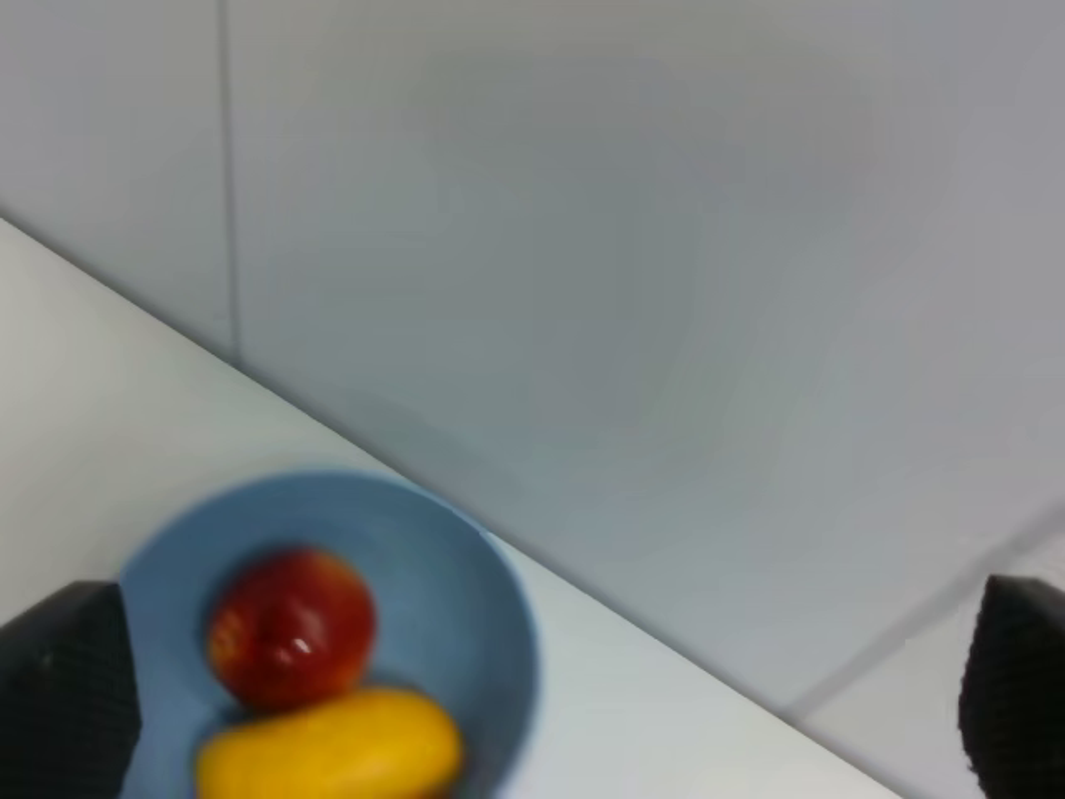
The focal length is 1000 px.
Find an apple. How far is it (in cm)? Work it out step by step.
Location: (293, 625)
Edge pixels: (209, 656), (372, 602)
Size in the image = sqrt((372 - 209)^2 + (656 - 602)^2) = 172 px
Actual size ≈ 7.5 cm
Depth = focal length * actual size / size in the image = 1000 * 7.5 / 172 = 43.6 cm
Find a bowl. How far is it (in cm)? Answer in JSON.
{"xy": [456, 640], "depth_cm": 49.2}
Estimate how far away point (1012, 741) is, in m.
0.112
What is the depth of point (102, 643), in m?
0.108
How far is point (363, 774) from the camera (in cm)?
41.5
